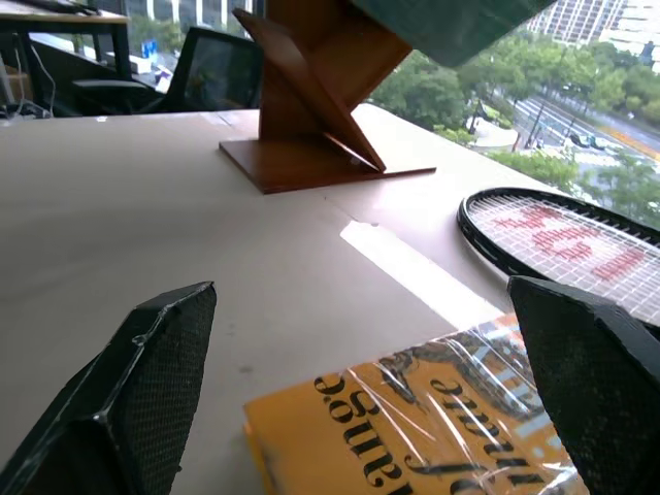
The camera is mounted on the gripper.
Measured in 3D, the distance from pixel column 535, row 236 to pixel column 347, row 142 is 27.0 cm.
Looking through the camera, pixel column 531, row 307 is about 9.3 cm away.
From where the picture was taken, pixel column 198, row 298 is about 9.1 cm away.
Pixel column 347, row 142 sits 56.5 cm from the camera.
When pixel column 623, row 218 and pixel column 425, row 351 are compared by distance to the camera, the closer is pixel column 425, row 351.
